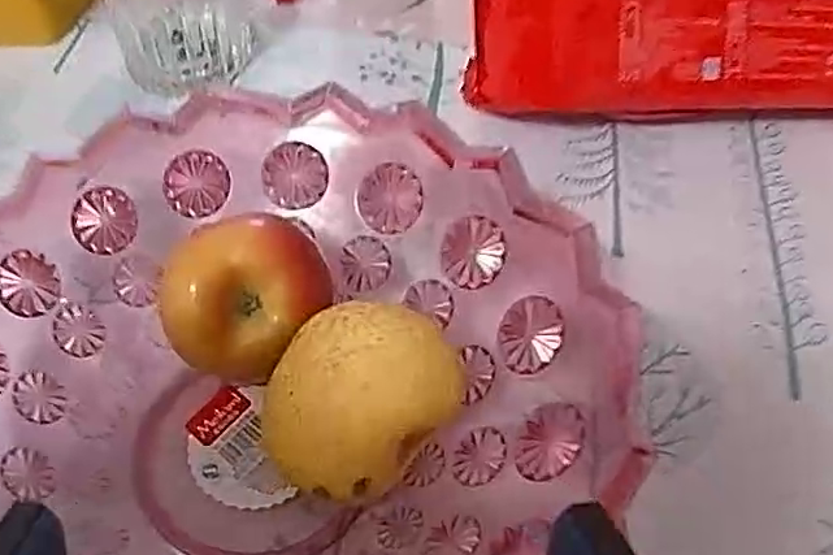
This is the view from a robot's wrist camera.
Vertical direction of the pear from the apple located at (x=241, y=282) in the frame: down
direction to move the apple to reach the pear, left or right: right
